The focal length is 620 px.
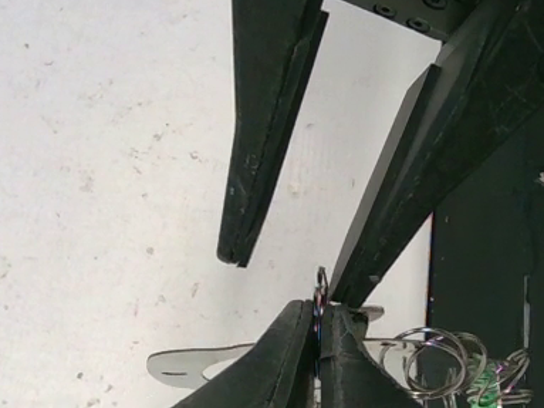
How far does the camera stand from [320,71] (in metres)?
0.480

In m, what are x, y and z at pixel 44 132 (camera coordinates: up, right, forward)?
(0.054, -0.173, 0.499)

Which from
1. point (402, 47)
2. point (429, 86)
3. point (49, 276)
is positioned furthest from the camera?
point (402, 47)

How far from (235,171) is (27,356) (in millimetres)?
345

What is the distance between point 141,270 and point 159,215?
4.2 cm

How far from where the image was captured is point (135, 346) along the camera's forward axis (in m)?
0.415

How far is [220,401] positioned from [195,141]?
0.398 m

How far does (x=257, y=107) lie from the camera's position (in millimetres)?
127

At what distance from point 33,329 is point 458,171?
1.240ft

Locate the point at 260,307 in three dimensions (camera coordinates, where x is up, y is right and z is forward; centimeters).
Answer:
(-7.0, -0.7, 41.0)

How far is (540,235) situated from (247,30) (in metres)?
0.335

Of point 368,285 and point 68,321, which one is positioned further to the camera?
point 68,321

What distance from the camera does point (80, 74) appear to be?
0.517m

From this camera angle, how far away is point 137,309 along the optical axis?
0.425m

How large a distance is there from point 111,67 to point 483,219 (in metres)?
0.314

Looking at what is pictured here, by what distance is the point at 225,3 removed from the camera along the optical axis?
52.3 cm

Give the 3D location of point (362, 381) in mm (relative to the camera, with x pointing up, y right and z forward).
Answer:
(-27, 14, 91)

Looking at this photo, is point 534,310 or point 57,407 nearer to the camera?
point 534,310

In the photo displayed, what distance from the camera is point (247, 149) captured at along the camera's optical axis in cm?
13.3

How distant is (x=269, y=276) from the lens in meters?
0.418

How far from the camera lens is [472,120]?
0.119m

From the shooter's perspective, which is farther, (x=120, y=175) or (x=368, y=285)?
(x=120, y=175)

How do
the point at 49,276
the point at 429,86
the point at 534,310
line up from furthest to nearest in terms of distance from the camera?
the point at 49,276, the point at 534,310, the point at 429,86
